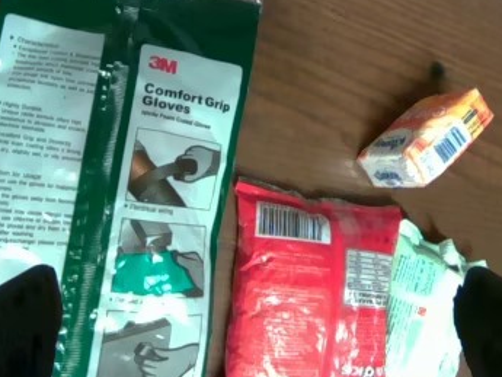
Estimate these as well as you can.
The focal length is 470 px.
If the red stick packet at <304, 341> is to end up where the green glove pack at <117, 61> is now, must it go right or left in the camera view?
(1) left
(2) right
1

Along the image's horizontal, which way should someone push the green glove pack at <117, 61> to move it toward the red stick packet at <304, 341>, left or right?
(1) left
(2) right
2

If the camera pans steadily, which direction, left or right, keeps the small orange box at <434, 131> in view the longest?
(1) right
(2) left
1

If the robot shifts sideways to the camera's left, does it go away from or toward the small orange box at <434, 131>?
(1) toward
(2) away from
2

